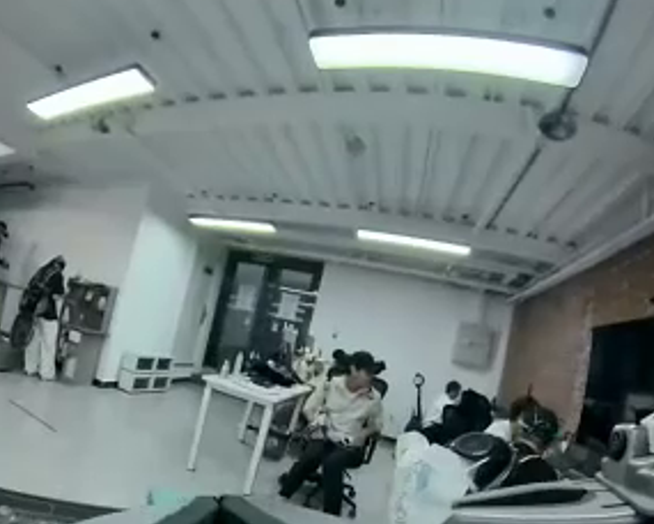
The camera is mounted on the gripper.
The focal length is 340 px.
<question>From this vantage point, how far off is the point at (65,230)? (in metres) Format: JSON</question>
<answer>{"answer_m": 4.06}</answer>
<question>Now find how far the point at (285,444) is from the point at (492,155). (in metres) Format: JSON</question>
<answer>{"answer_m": 3.23}</answer>
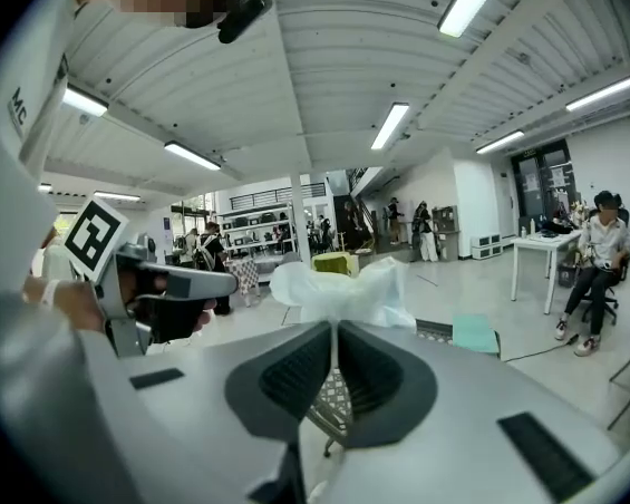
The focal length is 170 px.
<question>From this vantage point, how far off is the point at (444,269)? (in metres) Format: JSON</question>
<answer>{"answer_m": 2.89}</answer>
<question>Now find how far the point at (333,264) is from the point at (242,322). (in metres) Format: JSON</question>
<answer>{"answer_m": 1.62}</answer>
